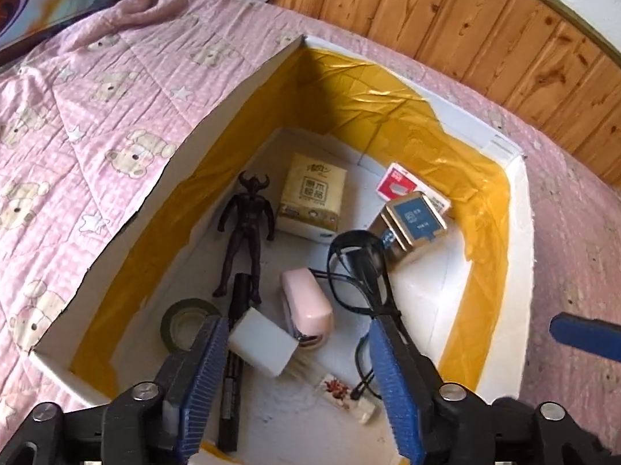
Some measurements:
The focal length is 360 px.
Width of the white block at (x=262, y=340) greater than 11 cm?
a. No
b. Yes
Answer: a
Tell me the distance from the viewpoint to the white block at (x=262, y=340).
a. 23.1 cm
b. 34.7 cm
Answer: a
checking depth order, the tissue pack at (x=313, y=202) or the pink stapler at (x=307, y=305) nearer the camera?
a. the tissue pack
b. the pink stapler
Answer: b
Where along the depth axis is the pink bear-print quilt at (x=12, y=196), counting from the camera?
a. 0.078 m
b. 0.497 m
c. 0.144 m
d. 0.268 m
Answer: d
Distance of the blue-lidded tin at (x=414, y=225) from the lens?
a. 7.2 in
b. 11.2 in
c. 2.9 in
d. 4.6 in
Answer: b
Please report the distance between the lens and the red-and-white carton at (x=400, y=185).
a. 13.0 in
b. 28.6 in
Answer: a
